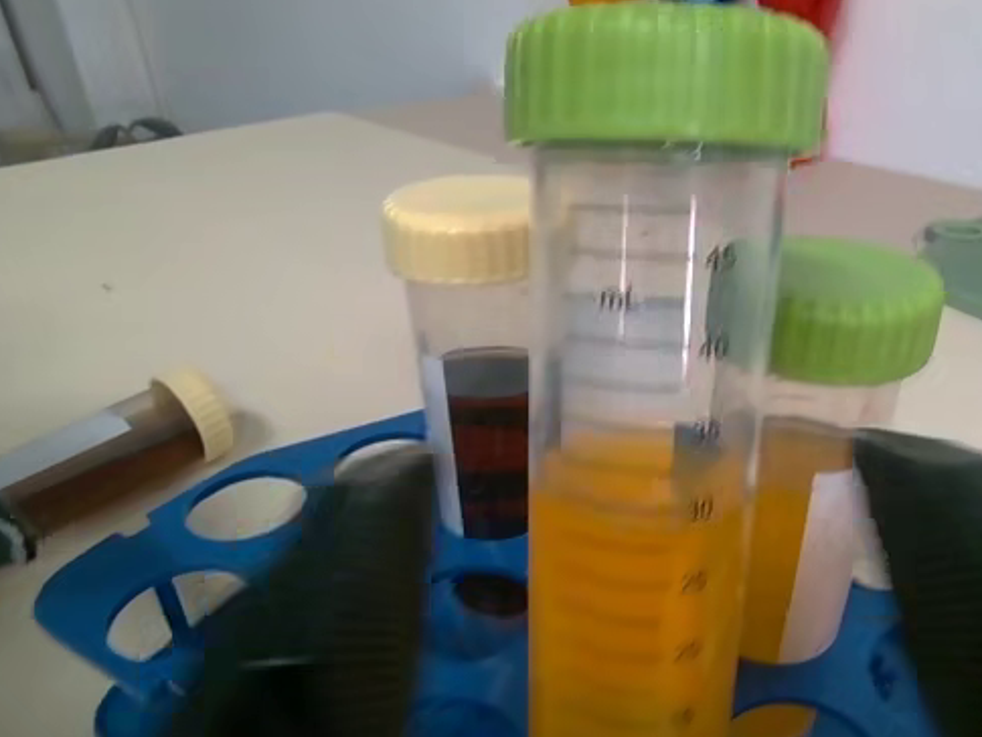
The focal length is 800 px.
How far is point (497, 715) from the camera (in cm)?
14.0
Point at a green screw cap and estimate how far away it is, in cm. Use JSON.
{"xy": [626, 69], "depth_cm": 7.1}
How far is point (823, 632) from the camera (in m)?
0.144
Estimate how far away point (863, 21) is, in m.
0.555
